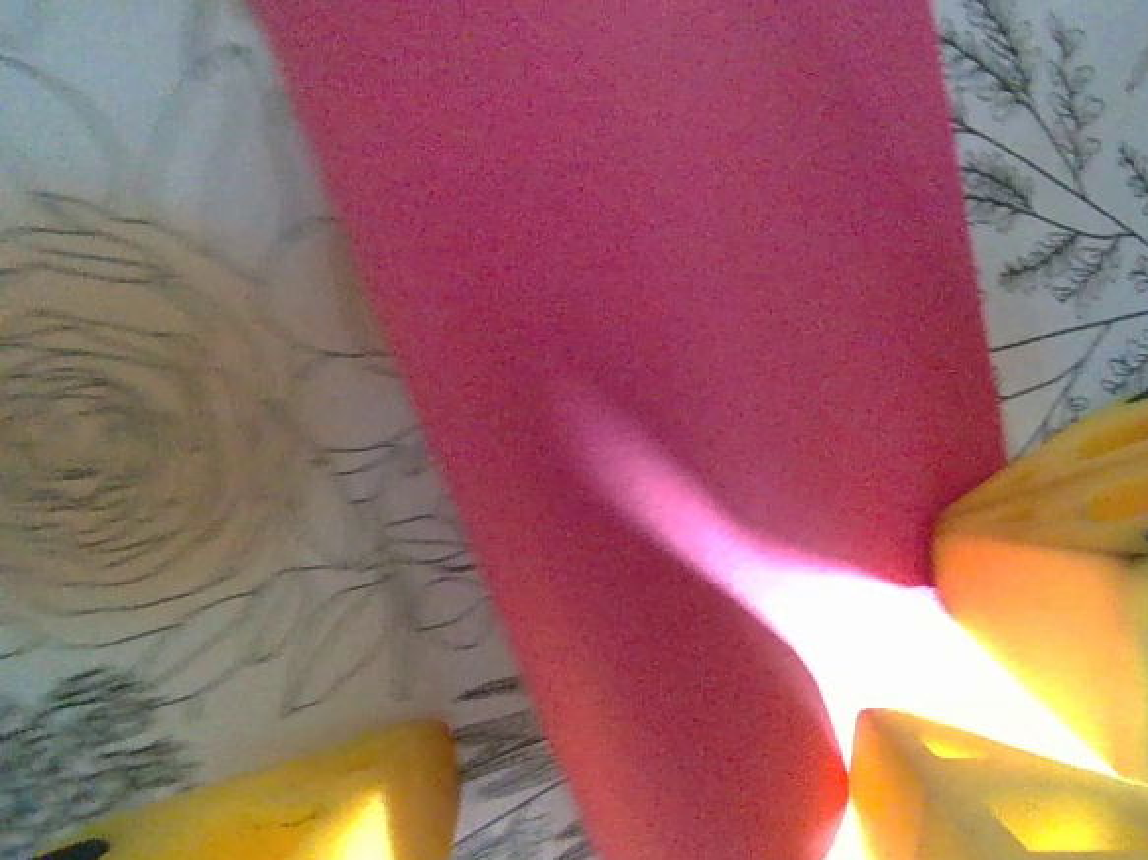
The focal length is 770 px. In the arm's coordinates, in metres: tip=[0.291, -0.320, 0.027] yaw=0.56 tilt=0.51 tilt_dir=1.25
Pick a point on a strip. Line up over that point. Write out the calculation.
Strip: pixel (650, 394)
Where the gripper would land: (626, 726)
Gap right in the image ≈ 0.004 m
Gap up in the image ≈ 0.044 m
Image right, in the arm's axes = (cos(yaw), sin(yaw)) = (cos(0.56), sin(0.56)) = (0.847, 0.531)
Image up, in the arm's axes = (-sin(yaw), cos(yaw)) = (-0.531, 0.847)
Move = gap right · image right + gap up · image up = 0.004 · (0.847, 0.531) + 0.044 · (-0.531, 0.847) = (-0.020, 0.039) m
Goal = tip + move = (0.291, -0.320) + (-0.020, 0.039) = (0.271, -0.281) m
Distance to move = √((-0.020)² + 0.039²) = 0.044 m
Lined up to begin with (within 0.02 m)? 0.044 ≥ 0.02, so no
